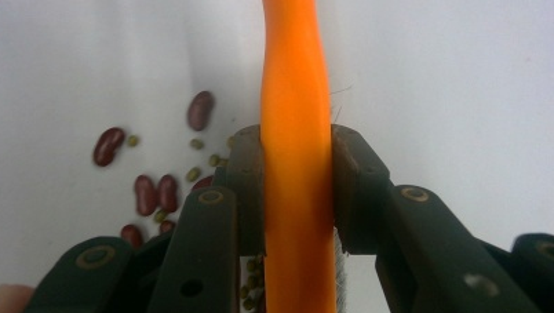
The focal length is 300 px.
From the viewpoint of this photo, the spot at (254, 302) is 14 centimeters away.
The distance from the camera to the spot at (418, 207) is 7 centimeters.
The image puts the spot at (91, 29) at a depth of 12 centimeters.
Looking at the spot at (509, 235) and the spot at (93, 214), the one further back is the spot at (509, 235).
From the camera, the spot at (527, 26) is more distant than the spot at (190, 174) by 9 centimeters.
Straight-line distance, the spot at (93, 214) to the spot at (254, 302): 8 centimeters.
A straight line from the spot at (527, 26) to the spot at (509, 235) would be 15 centimeters long.
